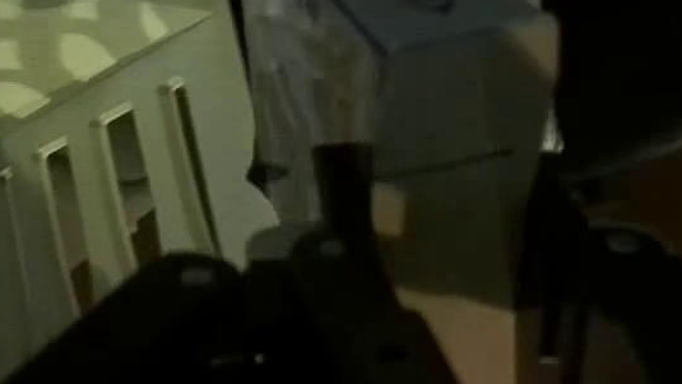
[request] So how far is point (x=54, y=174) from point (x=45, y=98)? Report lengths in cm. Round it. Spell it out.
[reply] six centimetres
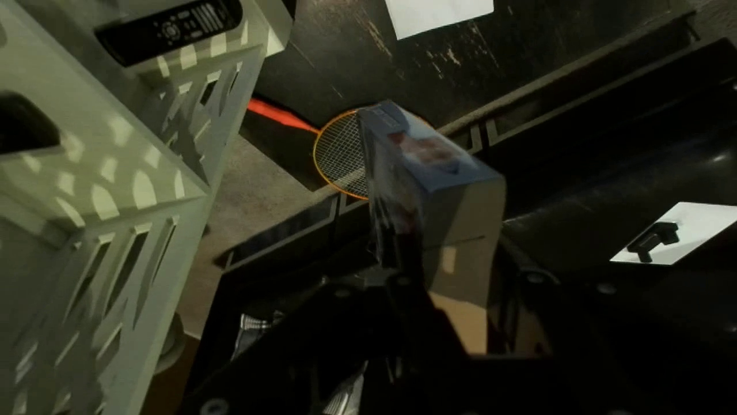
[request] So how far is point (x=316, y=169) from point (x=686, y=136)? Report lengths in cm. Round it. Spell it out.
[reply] eighty-five centimetres
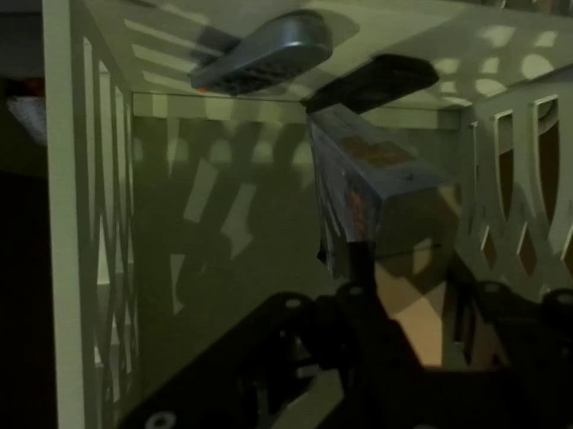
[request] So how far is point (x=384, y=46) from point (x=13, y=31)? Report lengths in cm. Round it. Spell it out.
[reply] one hundred forty-five centimetres
